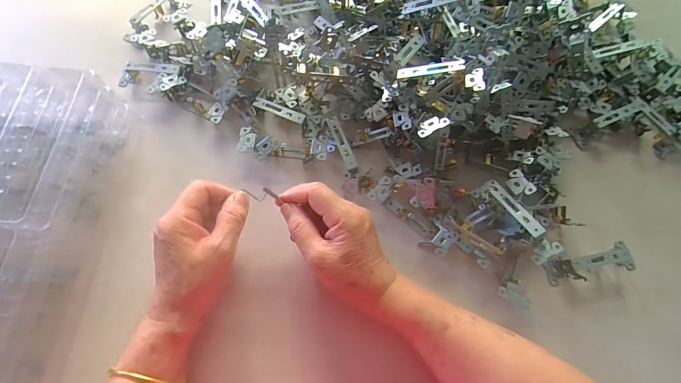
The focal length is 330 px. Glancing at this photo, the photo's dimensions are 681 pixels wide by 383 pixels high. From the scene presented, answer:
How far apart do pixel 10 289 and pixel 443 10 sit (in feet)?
1.726

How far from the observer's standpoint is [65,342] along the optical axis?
1.090 ft

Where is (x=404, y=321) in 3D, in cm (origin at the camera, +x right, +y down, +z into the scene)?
(5.8, 11.7, 30.0)

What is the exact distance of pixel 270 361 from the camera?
0.331 meters

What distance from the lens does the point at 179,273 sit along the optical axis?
285 millimetres

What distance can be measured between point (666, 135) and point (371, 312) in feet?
1.460

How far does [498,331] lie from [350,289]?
140 mm

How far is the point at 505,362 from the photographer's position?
11.07 inches

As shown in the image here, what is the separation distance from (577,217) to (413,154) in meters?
0.230

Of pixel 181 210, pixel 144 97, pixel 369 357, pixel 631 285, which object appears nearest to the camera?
pixel 181 210

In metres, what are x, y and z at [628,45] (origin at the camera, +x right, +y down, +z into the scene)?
(0.369, -0.187, 0.425)

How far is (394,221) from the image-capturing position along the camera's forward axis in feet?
1.274

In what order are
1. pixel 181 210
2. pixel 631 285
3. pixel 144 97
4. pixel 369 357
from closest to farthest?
pixel 181 210
pixel 369 357
pixel 631 285
pixel 144 97

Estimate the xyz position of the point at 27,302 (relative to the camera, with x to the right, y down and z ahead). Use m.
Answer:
(-0.284, 0.101, 0.302)

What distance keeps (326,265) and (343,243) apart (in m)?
0.024

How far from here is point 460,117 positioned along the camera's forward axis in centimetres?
36.6

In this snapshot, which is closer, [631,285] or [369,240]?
[369,240]

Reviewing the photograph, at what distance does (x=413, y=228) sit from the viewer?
388mm

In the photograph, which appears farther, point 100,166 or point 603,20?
point 603,20

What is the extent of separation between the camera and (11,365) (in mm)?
288

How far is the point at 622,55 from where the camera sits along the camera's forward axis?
17.15 inches

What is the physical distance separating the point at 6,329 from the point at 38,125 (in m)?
0.202

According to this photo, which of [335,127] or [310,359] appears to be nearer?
[310,359]
